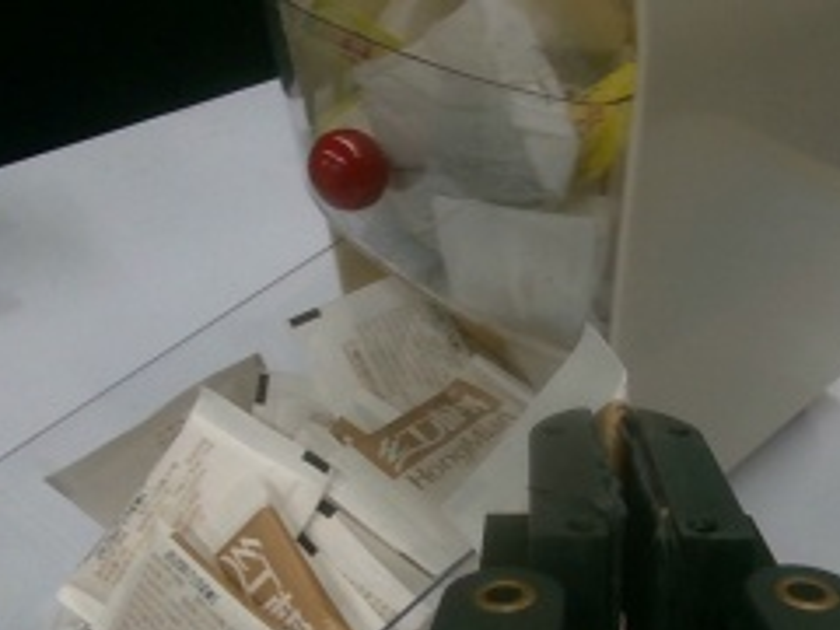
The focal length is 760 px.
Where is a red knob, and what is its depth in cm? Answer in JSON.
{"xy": [344, 162], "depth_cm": 16.0}
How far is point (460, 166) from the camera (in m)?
0.153
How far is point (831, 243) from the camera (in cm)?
21.5
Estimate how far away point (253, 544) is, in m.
0.186
